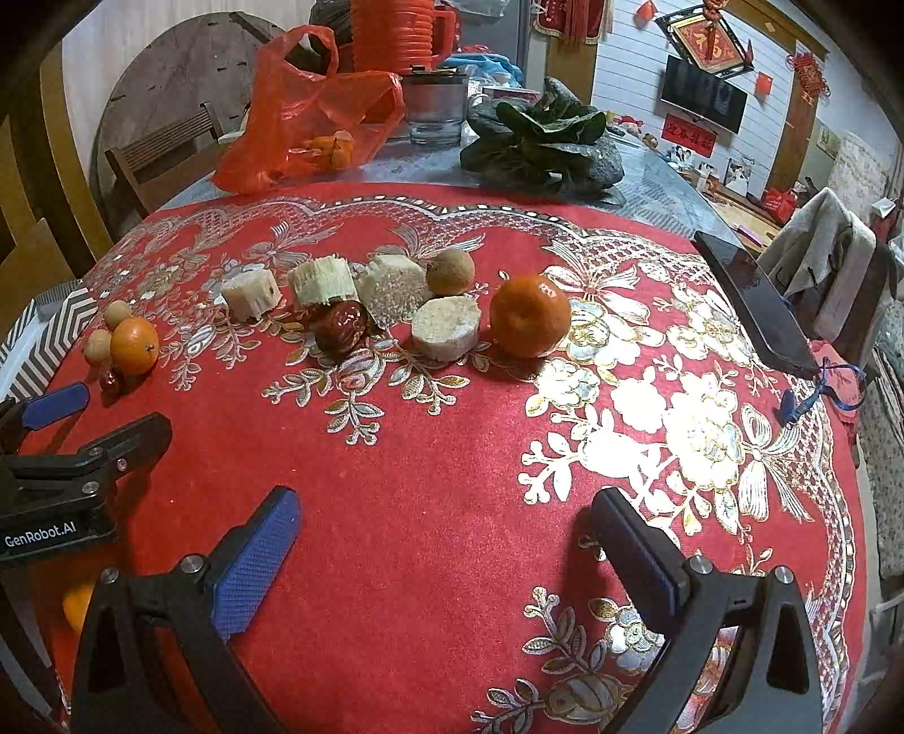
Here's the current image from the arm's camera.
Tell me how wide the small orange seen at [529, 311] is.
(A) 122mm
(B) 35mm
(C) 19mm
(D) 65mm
(B)
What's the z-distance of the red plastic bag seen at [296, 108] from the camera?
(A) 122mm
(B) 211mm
(B)
